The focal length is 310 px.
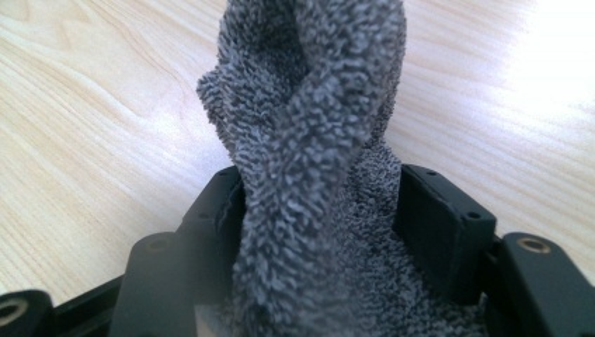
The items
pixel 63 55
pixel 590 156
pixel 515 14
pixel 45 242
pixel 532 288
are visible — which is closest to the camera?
pixel 532 288

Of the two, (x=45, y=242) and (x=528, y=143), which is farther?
(x=528, y=143)

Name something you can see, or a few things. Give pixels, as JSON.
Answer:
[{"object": "cloth", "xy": [316, 174]}]

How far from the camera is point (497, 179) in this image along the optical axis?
140 mm

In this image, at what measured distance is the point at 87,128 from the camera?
0.482 ft

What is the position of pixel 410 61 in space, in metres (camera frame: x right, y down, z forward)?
(0.065, -0.062, 0.173)

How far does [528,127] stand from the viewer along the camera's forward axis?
6.05 inches

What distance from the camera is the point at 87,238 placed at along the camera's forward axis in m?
0.123

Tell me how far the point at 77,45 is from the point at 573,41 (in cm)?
29.3

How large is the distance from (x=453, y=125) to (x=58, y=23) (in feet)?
0.764

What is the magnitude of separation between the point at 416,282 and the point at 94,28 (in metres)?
0.214

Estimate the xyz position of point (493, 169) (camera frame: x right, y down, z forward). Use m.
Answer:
(0.093, 0.000, 0.142)

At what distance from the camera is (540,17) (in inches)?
7.62

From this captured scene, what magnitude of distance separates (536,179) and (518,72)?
69 mm

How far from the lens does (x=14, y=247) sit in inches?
4.75

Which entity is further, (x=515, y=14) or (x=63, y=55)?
(x=515, y=14)

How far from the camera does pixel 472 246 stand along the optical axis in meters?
0.072

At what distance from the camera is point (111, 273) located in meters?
0.117
